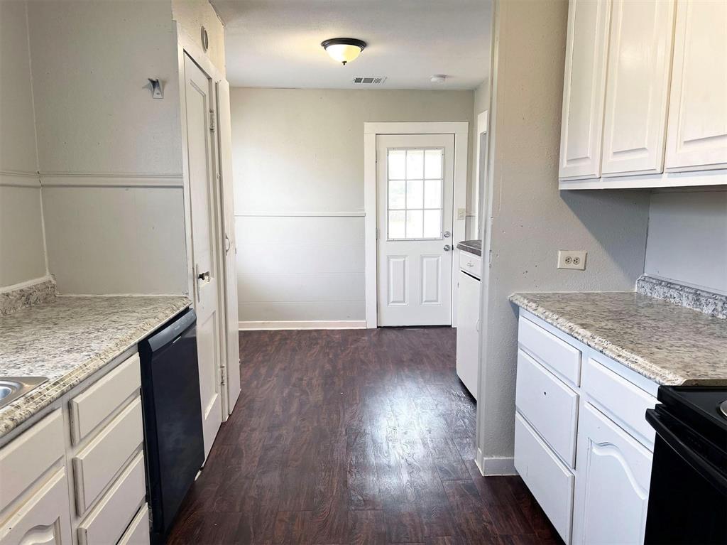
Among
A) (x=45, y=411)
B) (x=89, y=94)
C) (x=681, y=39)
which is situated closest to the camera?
(x=45, y=411)

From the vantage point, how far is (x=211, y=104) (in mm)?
2592

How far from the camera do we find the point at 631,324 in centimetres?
162

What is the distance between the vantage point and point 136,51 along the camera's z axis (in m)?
2.01

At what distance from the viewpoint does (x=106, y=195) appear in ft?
6.81

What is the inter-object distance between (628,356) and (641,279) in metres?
1.06

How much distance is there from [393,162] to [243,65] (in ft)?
5.45

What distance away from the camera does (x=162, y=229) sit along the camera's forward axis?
2.10 meters

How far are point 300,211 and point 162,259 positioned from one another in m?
2.77

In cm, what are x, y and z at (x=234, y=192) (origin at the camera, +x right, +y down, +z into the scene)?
(-126, -79, 480)

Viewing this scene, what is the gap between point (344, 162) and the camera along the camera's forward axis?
4.80 m

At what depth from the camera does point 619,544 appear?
4.53 feet

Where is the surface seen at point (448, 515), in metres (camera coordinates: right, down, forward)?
(0.35, 1.01, 2.03)

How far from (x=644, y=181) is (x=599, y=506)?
1027 millimetres

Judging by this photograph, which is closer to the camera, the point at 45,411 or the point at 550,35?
the point at 45,411

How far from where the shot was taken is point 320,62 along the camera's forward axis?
3801 mm

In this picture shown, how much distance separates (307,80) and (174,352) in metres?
3.25

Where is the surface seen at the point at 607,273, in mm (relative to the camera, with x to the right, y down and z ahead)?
(1097, 6, 2205)

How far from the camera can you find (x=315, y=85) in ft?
15.1

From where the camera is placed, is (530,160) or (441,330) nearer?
(530,160)

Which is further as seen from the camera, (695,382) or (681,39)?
(681,39)

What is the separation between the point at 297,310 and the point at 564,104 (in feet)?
11.3

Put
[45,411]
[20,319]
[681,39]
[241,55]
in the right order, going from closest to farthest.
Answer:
[45,411] < [681,39] < [20,319] < [241,55]
